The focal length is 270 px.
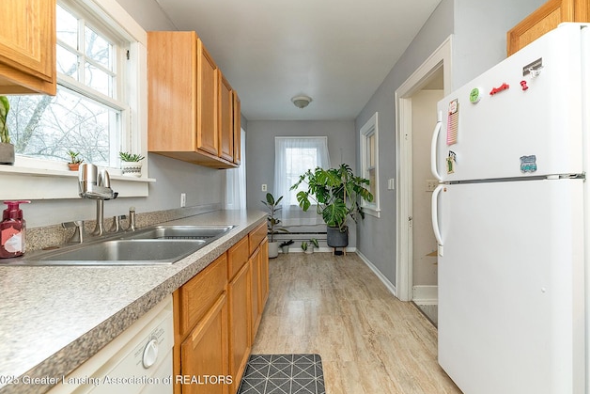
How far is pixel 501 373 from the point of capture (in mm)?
1112

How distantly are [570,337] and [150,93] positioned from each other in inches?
90.0

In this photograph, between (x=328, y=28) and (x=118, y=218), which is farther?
(x=328, y=28)

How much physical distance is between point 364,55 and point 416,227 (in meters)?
1.80

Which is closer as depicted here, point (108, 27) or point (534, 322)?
point (534, 322)

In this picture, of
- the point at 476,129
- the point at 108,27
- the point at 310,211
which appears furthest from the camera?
the point at 310,211

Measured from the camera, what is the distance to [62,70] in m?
1.22

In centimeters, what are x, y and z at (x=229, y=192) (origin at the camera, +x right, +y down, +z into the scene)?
(-92, -7, 382)

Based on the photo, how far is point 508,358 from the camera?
1073mm

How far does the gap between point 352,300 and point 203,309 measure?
2.08 metres

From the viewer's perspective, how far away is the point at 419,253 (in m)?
2.78

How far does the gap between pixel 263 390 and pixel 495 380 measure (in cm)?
112

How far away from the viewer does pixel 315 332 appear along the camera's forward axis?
2.09 metres

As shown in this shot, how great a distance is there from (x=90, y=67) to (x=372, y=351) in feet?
7.85

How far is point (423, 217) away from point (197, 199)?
89.6 inches

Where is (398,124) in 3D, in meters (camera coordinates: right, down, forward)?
(1.05, -0.73, 2.74)

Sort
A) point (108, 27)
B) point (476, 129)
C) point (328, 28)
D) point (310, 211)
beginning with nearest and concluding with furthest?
point (476, 129) < point (108, 27) < point (328, 28) < point (310, 211)

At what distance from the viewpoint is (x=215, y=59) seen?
2.73 metres

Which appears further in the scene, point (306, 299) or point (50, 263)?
point (306, 299)

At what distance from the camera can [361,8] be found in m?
1.98

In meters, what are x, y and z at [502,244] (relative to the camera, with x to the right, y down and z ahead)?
(0.84, 0.19, 1.10)

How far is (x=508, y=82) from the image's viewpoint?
3.46 ft

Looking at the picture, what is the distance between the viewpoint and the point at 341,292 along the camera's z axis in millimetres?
2906
